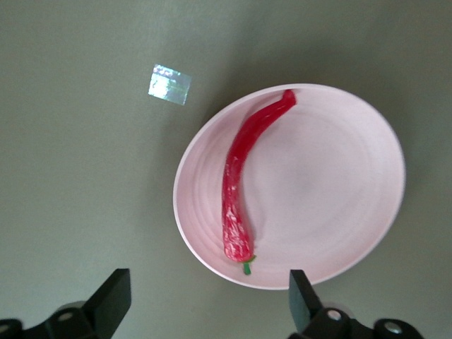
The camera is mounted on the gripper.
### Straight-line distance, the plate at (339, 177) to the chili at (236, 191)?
roughly 9.6 centimeters

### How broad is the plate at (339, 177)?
roughly 19.3 centimeters

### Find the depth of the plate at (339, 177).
roughly 24.6 centimeters

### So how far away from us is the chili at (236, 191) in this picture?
roughly 22.5 centimeters

